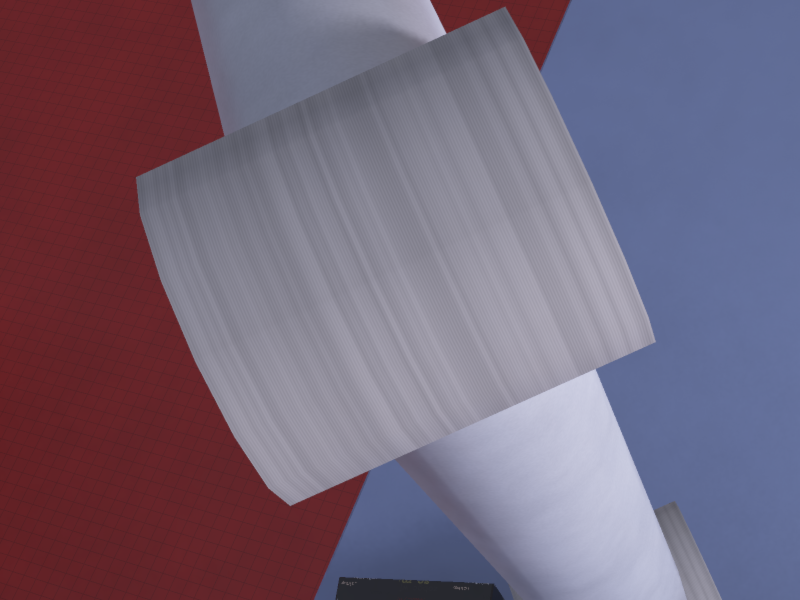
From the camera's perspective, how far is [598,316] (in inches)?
14.34

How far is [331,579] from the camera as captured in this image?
1.07 metres

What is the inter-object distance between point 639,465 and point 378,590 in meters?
0.15

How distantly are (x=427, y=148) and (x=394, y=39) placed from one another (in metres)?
0.06

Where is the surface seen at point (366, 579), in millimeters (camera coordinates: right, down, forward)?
(-17, 145, 1031)

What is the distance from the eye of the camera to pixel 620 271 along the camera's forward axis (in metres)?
0.36

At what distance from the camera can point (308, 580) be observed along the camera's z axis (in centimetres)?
206.8

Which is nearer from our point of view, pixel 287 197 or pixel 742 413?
pixel 287 197

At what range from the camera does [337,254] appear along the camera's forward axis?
0.36 metres

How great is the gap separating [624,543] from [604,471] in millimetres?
83

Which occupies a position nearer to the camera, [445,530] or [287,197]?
[287,197]

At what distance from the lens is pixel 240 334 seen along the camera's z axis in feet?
1.17

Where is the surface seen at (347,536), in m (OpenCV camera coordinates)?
(-0.029, 0.128, 1.078)

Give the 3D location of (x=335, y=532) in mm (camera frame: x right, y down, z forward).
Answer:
(-68, 244, 2087)

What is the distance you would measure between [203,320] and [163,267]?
13mm

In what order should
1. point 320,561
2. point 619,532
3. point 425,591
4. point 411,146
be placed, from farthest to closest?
point 320,561 > point 425,591 > point 619,532 > point 411,146

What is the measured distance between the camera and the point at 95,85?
2503mm

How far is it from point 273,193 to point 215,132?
2.06m

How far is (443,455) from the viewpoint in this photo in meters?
0.43

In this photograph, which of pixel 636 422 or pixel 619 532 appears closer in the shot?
pixel 619 532

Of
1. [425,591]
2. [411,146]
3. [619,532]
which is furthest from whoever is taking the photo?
[425,591]

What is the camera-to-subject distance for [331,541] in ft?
6.83
